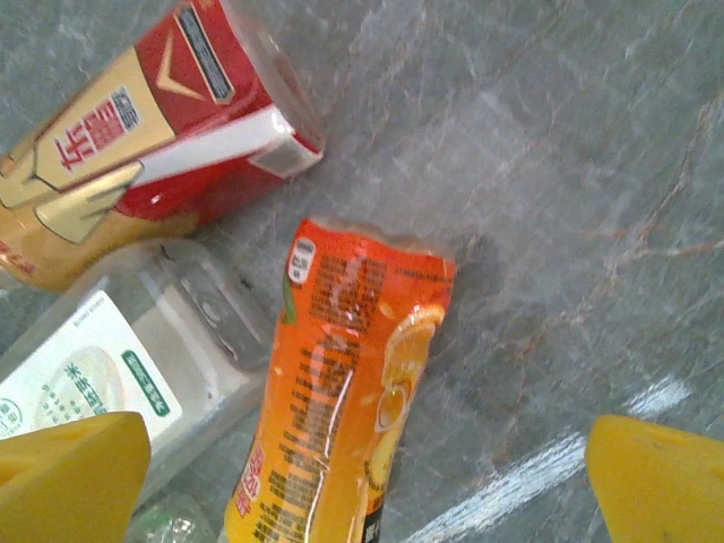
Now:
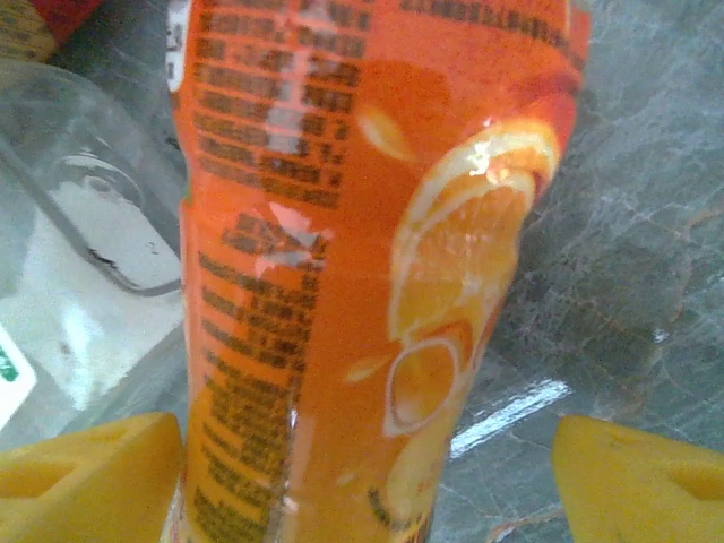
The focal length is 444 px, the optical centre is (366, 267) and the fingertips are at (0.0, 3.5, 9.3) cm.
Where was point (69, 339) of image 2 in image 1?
[212, 391]
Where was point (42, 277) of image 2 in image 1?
[203, 358]
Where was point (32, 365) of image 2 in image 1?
[181, 405]
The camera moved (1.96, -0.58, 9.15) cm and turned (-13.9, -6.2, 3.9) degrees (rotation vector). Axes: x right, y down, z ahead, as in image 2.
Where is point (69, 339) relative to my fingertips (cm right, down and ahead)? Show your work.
Same point in image 1: (212, 391)
Lens distortion: small
Corrected for the turn = (212, 391) rotated by (13.9, 6.2, -3.9) degrees = (274, 286)
Parallax in x = 274 - 69 = 205 px
Pixels from centre = 274 - 366 = -92 px
Depth = (focal length · move right - pixels from centre · move ahead) / parallax = (444 · 1.96 - (-92) · 9.15) / 205 = (870.24 - (-841.8)) / 205 = 1712.04 / 205 = 8.4 cm
Right of the camera = (x - centre x) · depth / focal length = (69 - 366) · 8.4 / 444 = -5.6 cm
Down from the camera = (y - centre y) · depth / focal length = (339 - 267) · 8.4 / 444 = 1.4 cm
Offset = (right, down, depth) - fingertips = (-5.6, 1.4, 8.4) - (0.0, 3.5, 9.3) = (-5.6, -2.1, -0.9) cm
Between the fingers? no
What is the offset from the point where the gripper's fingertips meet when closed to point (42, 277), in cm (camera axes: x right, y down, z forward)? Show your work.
Same point in image 1: (203, 358)
Lens distortion: small
Corrected for the turn = (203, 358) rotated by (13.9, 6.2, -3.9) degrees = (261, 257)
Parallax in x = 261 - 42 = 219 px
Pixels from centre = 261 - 366 = -105 px
Depth = (focal length · move right - pixels from centre · move ahead) / parallax = (444 · 1.96 - (-105) · 9.15) / 219 = (870.24 - (-960.75)) / 219 = 1830.99 / 219 = 8.4 cm
Right of the camera = (x - centre x) · depth / focal length = (42 - 366) · 8.4 / 444 = -6.1 cm
Down from the camera = (y - centre y) · depth / focal length = (277 - 267) · 8.4 / 444 = 0.2 cm
Offset = (right, down, depth) - fingertips = (-6.1, 0.2, 8.4) - (0.0, 3.5, 9.3) = (-6.1, -3.3, -0.9) cm
Between the fingers? no
